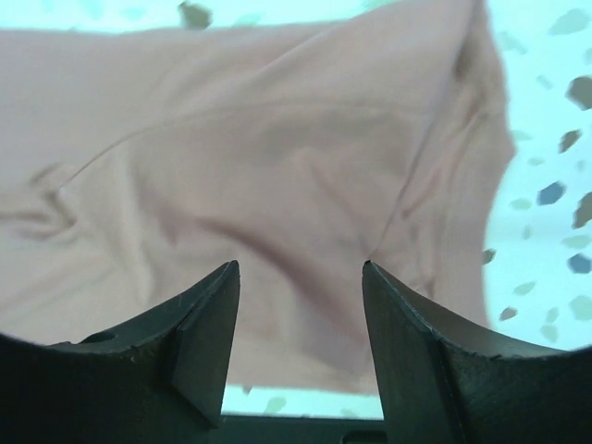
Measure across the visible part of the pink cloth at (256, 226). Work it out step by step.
Physical size ≈ 23.9 cm
Edge pixels: (256, 28), (256, 384)
Size in the image = 384 - 28 = 356 px
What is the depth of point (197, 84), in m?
0.214
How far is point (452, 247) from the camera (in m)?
0.230
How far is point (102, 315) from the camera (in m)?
0.264
